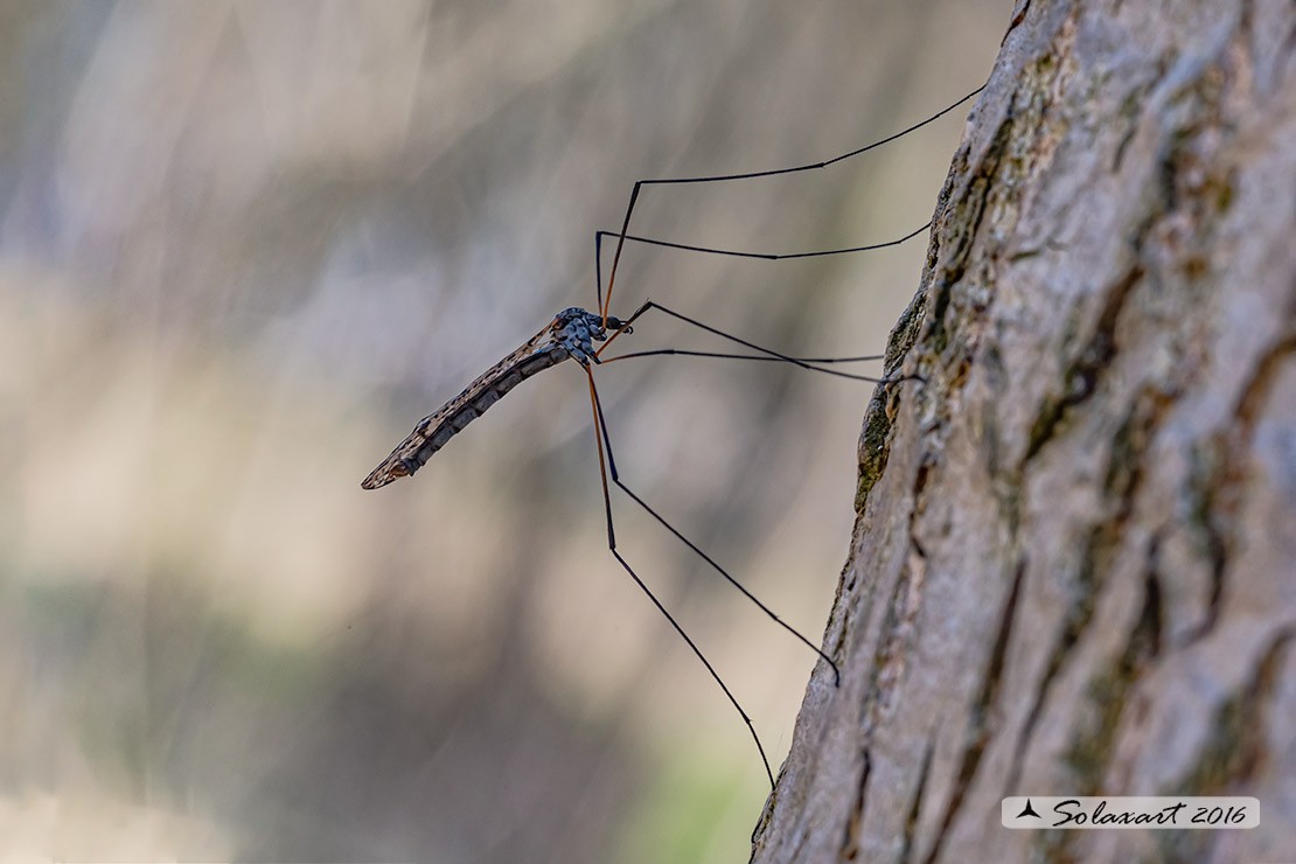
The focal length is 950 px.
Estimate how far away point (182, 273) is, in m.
0.084
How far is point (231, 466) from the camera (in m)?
0.086
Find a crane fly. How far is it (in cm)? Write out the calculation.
Pixel: (589, 356)
Edge pixels: (366, 486), (977, 92)
Span in the image = sqrt((977 - 366)**2 + (486 - 92)**2) = 727 px
True span ~ 5.3 cm
Distance = focal length * true span / span in the image = 950 * 5.3 / 727 = 6.9 cm
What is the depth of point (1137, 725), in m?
0.031
